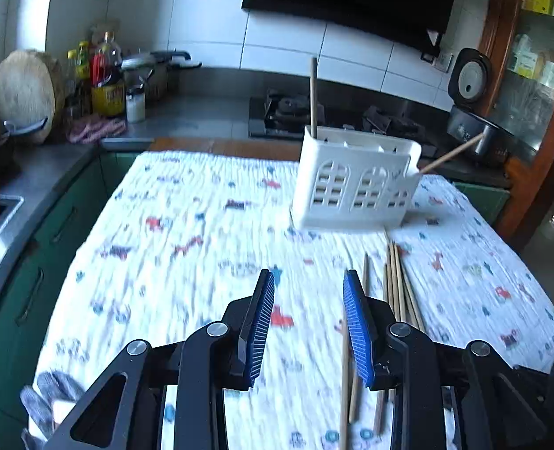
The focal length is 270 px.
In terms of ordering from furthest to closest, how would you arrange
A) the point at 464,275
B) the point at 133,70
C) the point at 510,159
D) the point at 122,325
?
the point at 510,159 > the point at 133,70 > the point at 464,275 > the point at 122,325

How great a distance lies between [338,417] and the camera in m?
0.202

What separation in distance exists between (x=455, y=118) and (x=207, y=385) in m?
1.283

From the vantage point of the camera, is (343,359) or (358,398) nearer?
(358,398)

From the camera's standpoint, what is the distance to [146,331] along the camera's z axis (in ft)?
0.815

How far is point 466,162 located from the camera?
90.4 cm

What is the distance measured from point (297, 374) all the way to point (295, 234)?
0.700 ft

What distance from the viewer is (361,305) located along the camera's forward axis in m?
0.088

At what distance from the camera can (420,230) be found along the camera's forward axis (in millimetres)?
447

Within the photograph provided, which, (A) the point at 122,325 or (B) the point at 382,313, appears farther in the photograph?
(A) the point at 122,325

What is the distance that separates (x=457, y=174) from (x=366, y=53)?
66.9cm

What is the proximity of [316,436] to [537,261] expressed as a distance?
204.0 cm

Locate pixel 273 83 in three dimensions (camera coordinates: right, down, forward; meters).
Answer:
(-0.029, -0.594, 1.041)

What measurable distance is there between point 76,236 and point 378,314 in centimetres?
71.8

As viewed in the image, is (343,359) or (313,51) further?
(313,51)

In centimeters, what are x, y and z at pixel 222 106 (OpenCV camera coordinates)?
(-20.8, -42.5, 91.5)

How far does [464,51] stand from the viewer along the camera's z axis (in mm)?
806

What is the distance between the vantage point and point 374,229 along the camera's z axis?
427 millimetres

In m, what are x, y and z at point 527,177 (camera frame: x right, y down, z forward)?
(1.067, -0.190, 0.786)

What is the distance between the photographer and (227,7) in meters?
0.824

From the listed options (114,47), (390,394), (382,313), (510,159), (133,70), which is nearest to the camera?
(382,313)

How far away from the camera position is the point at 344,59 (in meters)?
1.006

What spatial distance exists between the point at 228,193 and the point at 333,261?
21.8 cm
